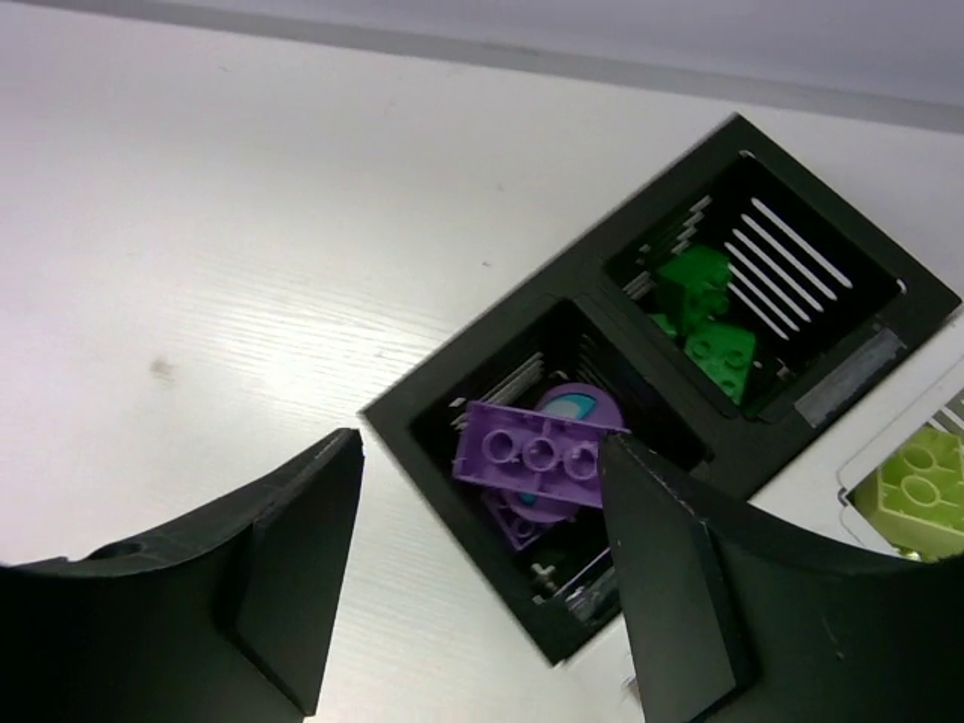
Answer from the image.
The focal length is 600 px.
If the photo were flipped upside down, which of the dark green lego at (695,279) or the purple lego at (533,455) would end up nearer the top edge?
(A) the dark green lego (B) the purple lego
(B) the purple lego
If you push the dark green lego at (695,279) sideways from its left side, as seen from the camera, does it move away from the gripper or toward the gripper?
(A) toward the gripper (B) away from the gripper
(B) away from the gripper
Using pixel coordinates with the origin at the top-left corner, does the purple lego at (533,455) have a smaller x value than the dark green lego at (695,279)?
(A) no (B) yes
(B) yes
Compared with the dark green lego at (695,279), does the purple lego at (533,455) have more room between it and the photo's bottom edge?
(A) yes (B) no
(B) no
